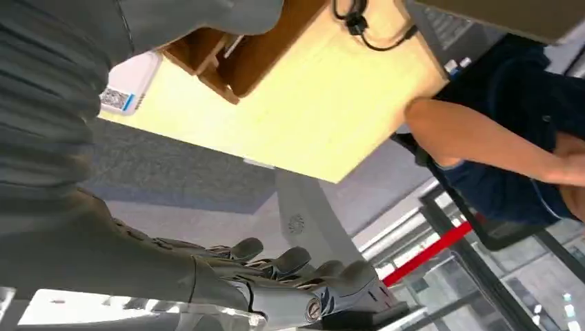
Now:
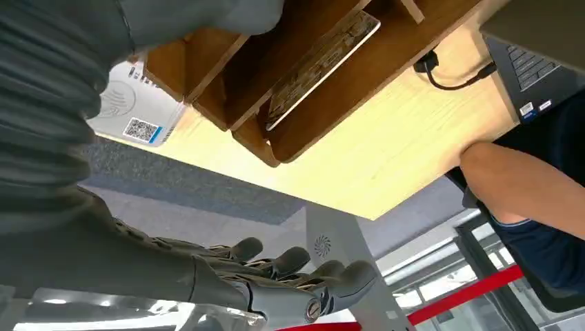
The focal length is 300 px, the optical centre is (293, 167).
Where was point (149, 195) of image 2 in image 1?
[117, 197]
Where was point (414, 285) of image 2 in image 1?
[389, 259]
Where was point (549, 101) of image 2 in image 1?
[468, 59]
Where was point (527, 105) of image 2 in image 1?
[450, 62]
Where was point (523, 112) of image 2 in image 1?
[448, 69]
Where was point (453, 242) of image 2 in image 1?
[419, 212]
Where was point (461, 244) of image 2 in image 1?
[426, 213]
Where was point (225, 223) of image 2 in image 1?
[199, 217]
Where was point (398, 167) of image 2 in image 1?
[351, 128]
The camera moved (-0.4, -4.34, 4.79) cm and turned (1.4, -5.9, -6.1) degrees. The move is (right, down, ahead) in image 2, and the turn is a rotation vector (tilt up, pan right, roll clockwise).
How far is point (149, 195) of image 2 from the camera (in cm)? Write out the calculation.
Same point in image 1: (117, 197)
Lens distortion: small
With the camera's turn undone = (117, 197) rotated by (-1.4, 5.9, 6.1) degrees = (154, 186)
Shift in y = 186 - 195 = -9 px, too small to triangulate
Depth by eye ≈ 157.2 cm
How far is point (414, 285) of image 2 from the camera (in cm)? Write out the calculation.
Same point in image 1: (389, 259)
Lens distortion: small
With the camera's turn undone = (389, 259) rotated by (-1.4, 5.9, 6.1) degrees = (414, 283)
Shift in y = 283 - 285 = -2 px, too small to triangulate
Depth by eye ≈ 391.9 cm
